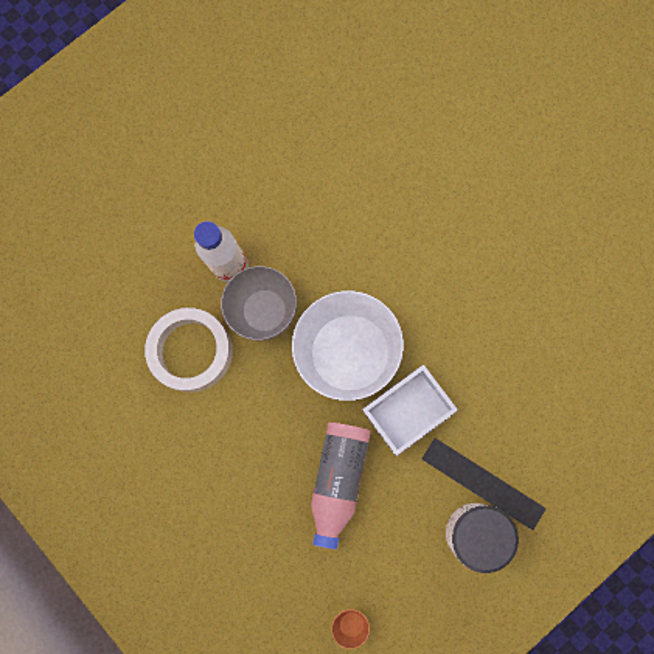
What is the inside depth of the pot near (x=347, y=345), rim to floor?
5.2 cm
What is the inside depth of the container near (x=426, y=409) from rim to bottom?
3.4 cm
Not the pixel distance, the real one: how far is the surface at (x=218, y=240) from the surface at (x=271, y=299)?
13.3 cm
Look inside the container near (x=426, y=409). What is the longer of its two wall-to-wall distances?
8.4 cm
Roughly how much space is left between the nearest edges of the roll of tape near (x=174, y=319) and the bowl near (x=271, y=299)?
1.1 cm
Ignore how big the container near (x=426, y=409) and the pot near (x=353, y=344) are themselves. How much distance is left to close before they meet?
1.0 cm
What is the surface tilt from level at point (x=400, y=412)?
0 deg
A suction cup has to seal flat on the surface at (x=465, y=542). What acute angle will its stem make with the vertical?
1 deg
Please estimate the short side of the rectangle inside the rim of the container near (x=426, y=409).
6.0 cm
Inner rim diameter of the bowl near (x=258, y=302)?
9.1 cm
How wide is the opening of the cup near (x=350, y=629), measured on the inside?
4.3 cm
